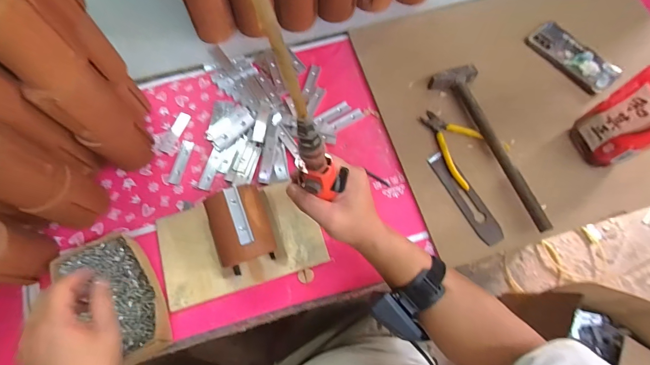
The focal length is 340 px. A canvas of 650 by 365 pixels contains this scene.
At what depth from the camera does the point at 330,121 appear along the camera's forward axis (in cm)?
60.1

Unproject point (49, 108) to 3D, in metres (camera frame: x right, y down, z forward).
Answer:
(-0.332, -0.090, 0.400)

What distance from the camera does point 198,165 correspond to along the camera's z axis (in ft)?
1.871

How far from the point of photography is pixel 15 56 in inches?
13.42

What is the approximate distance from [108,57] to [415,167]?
0.495m

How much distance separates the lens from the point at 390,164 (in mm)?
585

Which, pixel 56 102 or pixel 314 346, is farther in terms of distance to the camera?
pixel 314 346

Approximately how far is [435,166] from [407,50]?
0.233 meters

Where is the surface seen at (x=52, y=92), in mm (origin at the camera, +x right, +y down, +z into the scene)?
(-318, -105, 387)

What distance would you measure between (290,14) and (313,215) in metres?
0.413

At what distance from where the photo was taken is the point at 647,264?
3.671 ft

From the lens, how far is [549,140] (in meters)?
0.587

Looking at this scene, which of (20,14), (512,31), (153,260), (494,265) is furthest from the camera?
(494,265)

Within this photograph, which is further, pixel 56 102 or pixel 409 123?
pixel 409 123

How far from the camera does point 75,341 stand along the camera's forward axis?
1.070 ft

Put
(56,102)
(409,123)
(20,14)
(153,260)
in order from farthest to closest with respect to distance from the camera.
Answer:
(409,123), (153,260), (56,102), (20,14)

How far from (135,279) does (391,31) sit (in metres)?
0.612

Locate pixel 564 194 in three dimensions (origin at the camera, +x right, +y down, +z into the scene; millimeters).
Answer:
(400, 20, 584)

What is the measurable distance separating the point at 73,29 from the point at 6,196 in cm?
21.5

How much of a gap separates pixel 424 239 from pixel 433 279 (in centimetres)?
13.6

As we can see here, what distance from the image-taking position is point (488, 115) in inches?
23.14

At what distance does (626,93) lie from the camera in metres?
0.485

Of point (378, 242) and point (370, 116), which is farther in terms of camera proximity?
point (370, 116)
